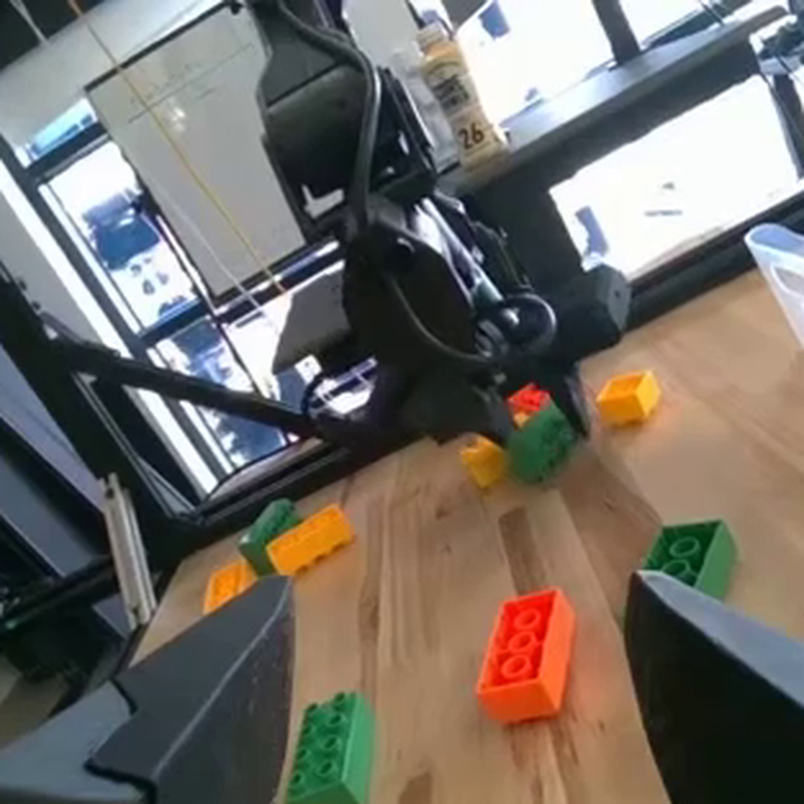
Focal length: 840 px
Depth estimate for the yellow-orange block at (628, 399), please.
567 mm or so.
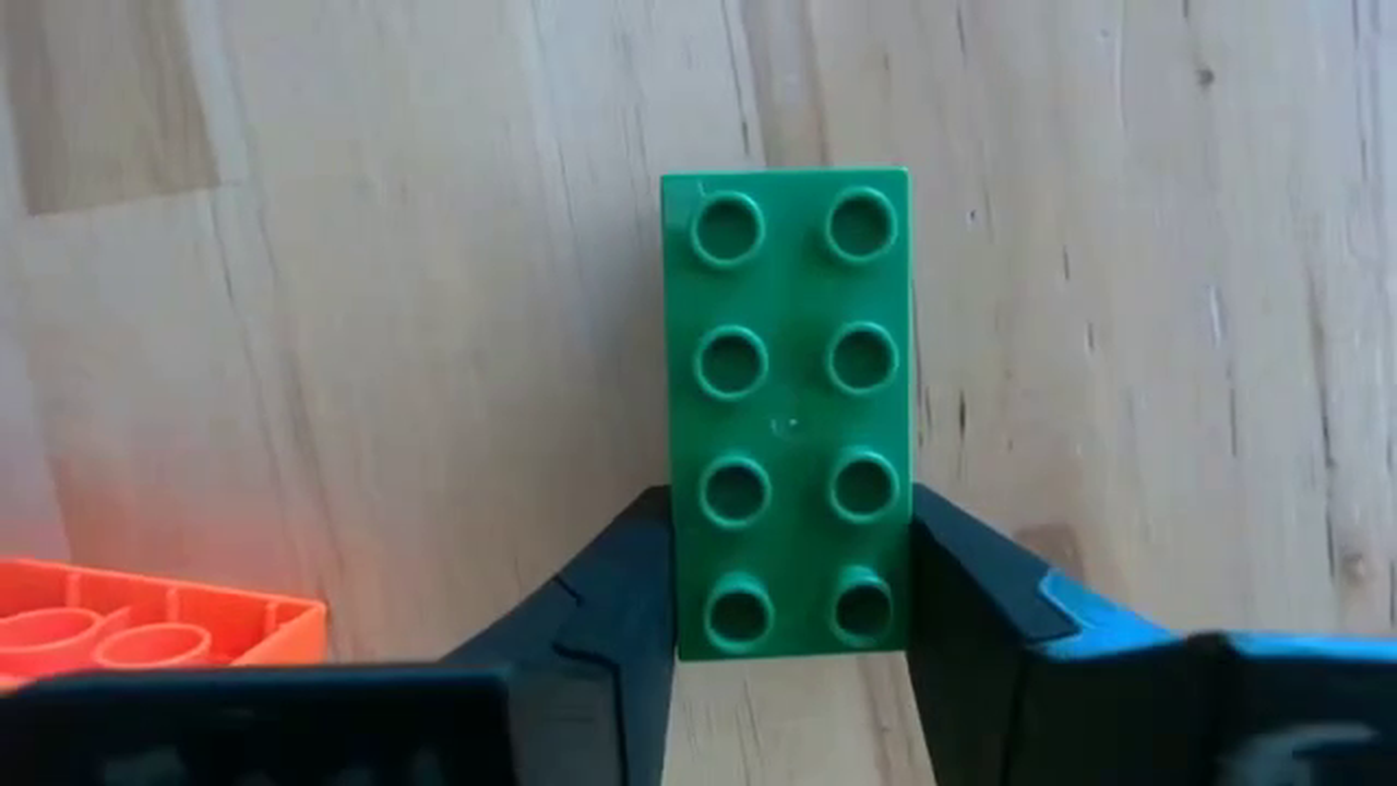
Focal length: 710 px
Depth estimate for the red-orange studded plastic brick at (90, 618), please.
102 mm or so.
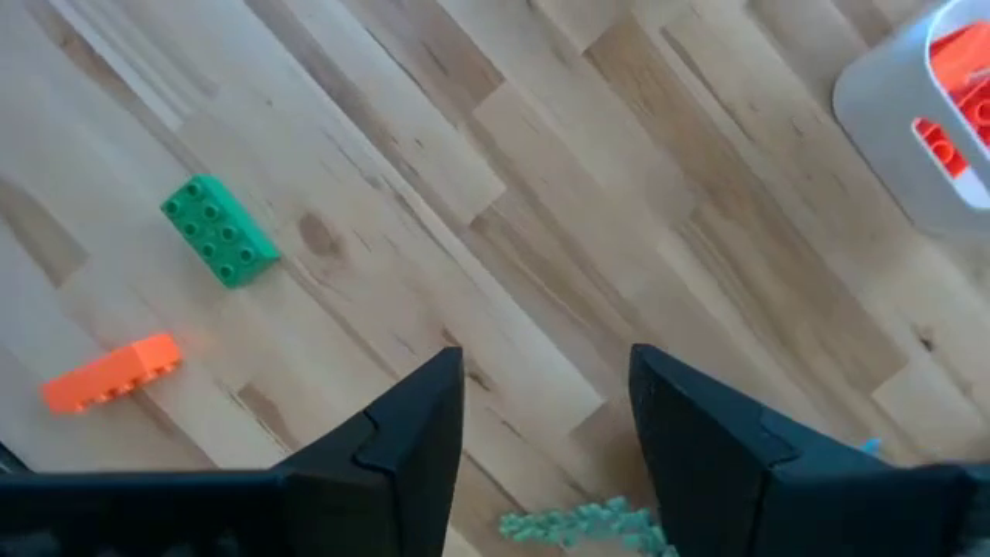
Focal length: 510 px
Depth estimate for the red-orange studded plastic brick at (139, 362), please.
294 mm or so.
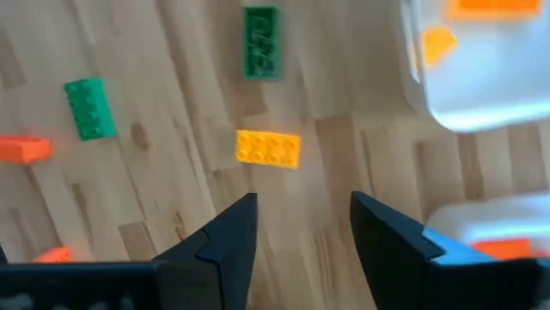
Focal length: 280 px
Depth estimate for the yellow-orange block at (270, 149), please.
281 mm or so.
